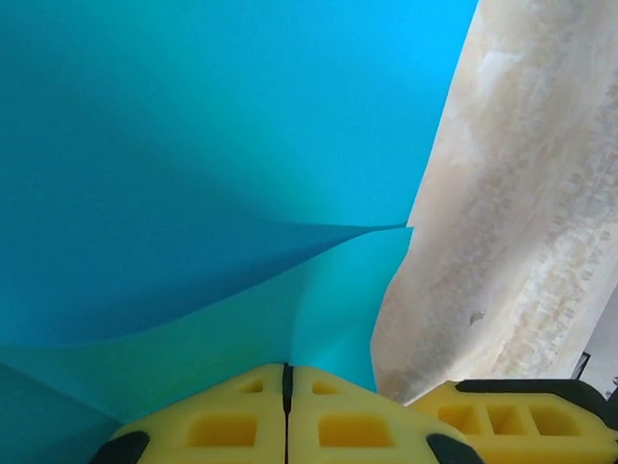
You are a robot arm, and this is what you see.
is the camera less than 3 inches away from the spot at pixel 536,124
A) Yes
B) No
B)
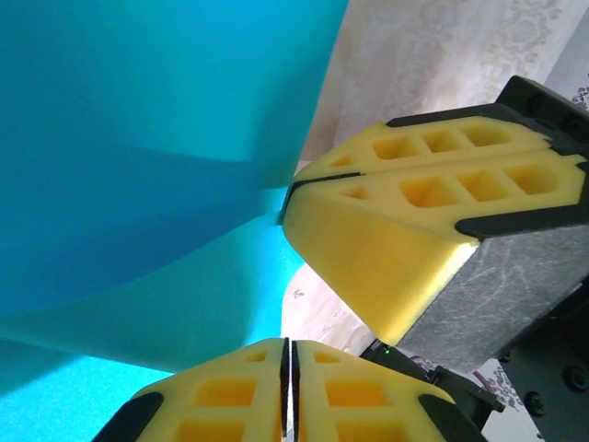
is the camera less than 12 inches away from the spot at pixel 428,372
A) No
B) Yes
A)
